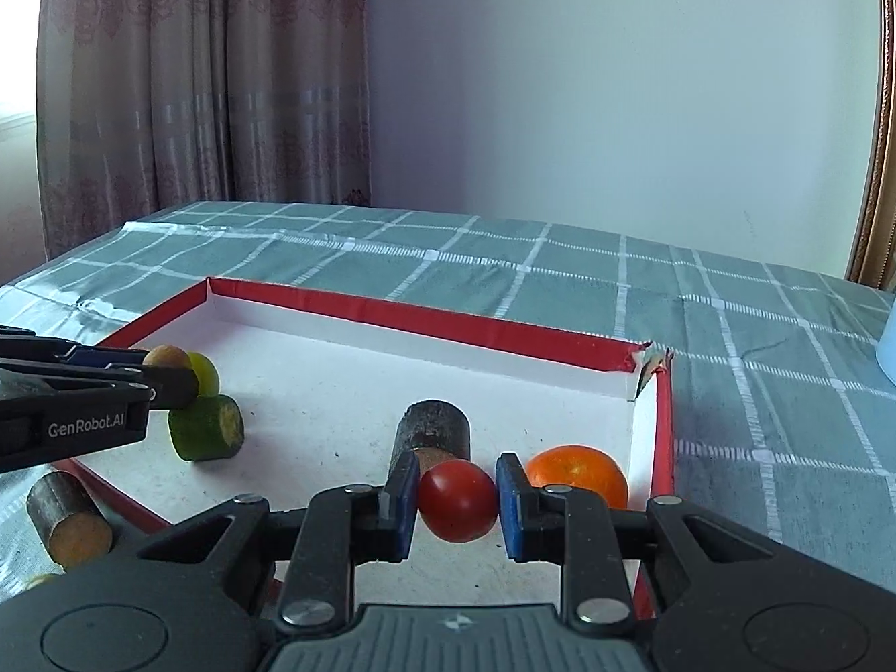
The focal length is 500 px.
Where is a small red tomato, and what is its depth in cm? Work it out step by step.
Position in the image: (456, 492)
Edges: (458, 459), (458, 542)
Size in the image = 542 - 459 = 83 px
Physical size ≈ 2.2 cm
Depth = focal length * physical size / size in the image = 500 * 2.2 / 83 = 13.3 cm
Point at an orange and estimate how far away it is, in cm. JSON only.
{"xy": [571, 465], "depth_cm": 19.0}
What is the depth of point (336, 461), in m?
0.236
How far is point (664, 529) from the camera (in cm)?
7.7
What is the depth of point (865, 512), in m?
0.191
